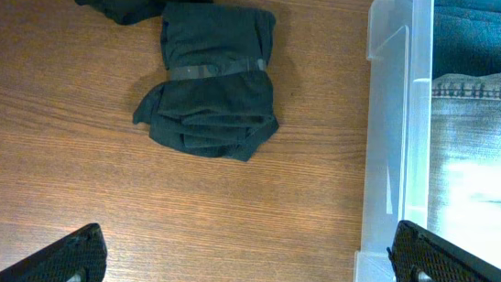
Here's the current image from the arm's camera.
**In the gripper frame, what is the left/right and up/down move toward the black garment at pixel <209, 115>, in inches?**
Left: 1.6 inches, then down: 1.5 inches

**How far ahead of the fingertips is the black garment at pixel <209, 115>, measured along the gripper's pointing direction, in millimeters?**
193 millimeters

